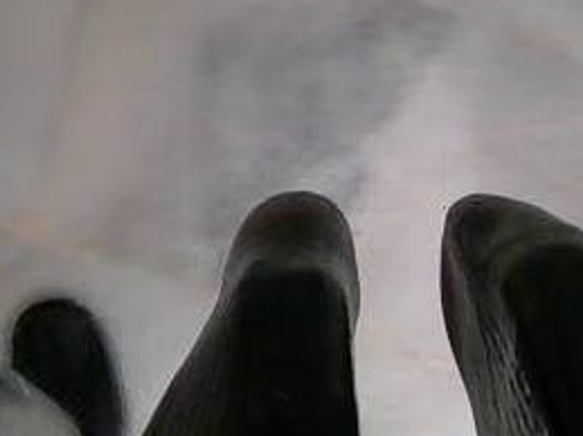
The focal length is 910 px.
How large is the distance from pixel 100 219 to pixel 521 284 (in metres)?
0.584

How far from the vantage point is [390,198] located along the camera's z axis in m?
0.661

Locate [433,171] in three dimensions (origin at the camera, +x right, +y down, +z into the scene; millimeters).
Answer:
(104, -35, 664)

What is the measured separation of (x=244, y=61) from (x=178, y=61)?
0.153ft

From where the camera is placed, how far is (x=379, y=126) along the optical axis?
659 millimetres

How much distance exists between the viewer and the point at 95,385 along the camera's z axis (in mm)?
623

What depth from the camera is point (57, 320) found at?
0.626m

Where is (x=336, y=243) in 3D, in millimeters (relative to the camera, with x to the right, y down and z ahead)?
(4, 2, 90)

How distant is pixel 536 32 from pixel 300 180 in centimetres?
21.0

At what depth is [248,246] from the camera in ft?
0.282

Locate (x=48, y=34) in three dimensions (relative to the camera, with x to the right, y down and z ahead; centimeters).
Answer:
(-17.0, -12.9, 63.1)

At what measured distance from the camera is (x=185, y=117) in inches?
25.35

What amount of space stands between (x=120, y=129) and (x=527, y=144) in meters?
0.298

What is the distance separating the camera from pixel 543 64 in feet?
2.195

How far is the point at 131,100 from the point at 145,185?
6.1 centimetres

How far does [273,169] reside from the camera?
25.66 inches

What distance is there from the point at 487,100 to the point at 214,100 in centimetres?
20.1

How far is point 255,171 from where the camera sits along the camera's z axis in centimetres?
65.0
